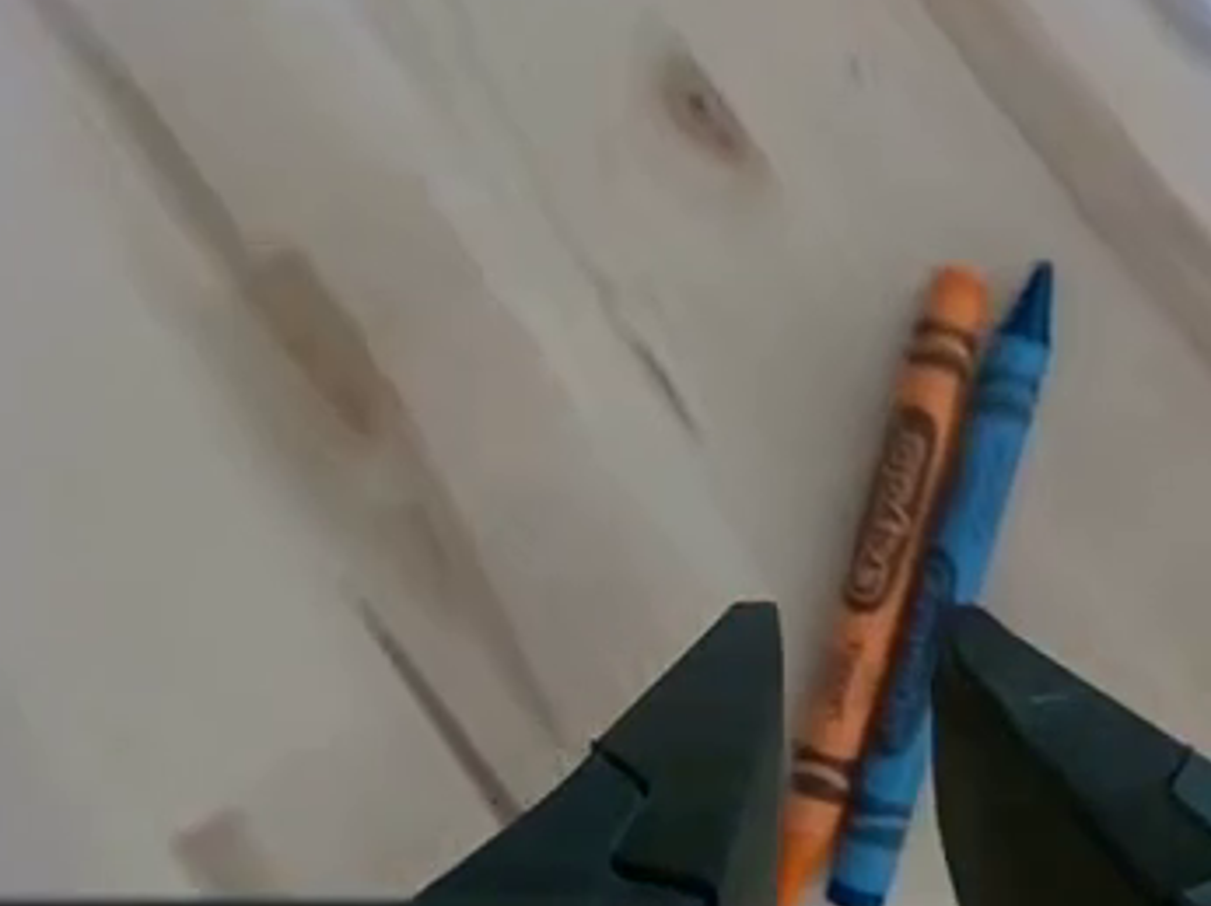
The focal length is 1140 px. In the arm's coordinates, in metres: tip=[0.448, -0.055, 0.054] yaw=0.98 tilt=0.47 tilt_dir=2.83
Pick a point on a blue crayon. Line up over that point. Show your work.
Blue crayon: at (999, 418)
Going straight down, the gripper lands at: (886, 643)
Error right in the picture ~ 0.015 m
Error up in the picture ~ 0.032 m
Picture right, in the arm's axes = (cos(yaw), sin(yaw)) = (cos(0.98), sin(0.98)) = (0.557, 0.830)
Picture up, in the arm's axes = (-sin(yaw), cos(yaw)) = (-0.830, 0.557)
Move = error right * picture right + error up * picture up = 0.015 * (0.557, 0.830) + 0.032 * (-0.830, 0.557) = (-0.018, 0.030) m
New position = tip + move = (0.448, -0.055) + (-0.018, 0.030) = (0.430, -0.025) m
Length of the move = sqrt((-0.018)**2 + 0.030**2) = 0.035 m
Lined up to begin with (within 0.02 m)? 0.035 >= 0.02, so no
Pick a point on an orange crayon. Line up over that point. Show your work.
Orange crayon: at (943, 341)
Going straight down, the gripper lands at: (886, 643)
Error right in the picture ~ 0.008 m
Error up in the picture ~ 0.042 m
Picture right, in the arm's axes = (cos(yaw), sin(yaw)) = (cos(0.98), sin(0.98)) = (0.557, 0.830)
Picture up, in the arm's axes = (-sin(yaw), cos(yaw)) = (-0.830, 0.557)
Move = error right * picture right + error up * picture up = 0.008 * (0.557, 0.830) + 0.042 * (-0.830, 0.557) = (-0.030, 0.030) m
New position = tip + move = (0.448, -0.055) + (-0.030, 0.030) = (0.418, -0.025) m
Length of the move = sqrt((-0.030)**2 + 0.030**2) = 0.042 m
Lined up to begin with (within 0.02 m)? 0.042 >= 0.02, so no
